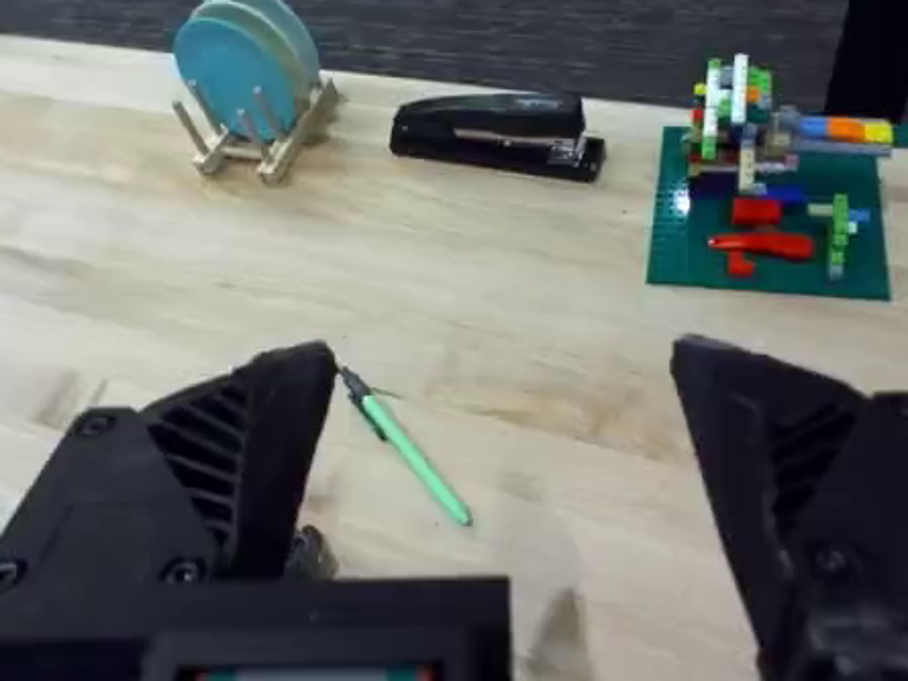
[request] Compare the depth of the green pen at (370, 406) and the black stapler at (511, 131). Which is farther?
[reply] the black stapler
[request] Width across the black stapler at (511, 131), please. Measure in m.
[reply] about 0.061 m
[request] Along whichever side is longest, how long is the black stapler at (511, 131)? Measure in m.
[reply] about 0.173 m
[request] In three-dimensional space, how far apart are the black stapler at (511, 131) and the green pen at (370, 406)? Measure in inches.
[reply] about 9.6 in
